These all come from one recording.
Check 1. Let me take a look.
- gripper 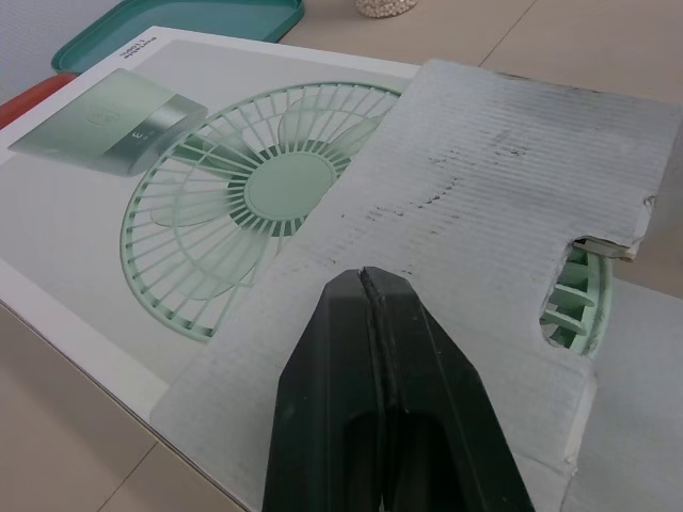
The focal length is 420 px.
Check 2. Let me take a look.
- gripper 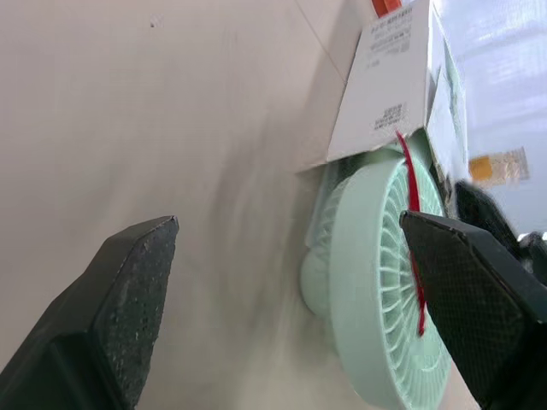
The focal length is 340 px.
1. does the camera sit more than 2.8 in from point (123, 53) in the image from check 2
Yes
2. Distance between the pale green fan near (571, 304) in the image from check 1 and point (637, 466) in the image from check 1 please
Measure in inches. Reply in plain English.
Estimated: 3.6 in.
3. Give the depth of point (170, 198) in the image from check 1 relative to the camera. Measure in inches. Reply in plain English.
Looks like 5.3 in.
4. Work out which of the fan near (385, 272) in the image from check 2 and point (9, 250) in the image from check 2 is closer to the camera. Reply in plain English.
I'd say point (9, 250) in the image from check 2.
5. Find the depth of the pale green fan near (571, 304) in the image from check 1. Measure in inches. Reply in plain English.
3.7 in from the camera.
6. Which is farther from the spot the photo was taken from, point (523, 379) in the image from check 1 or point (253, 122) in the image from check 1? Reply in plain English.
Point (253, 122) in the image from check 1, it's more distant.
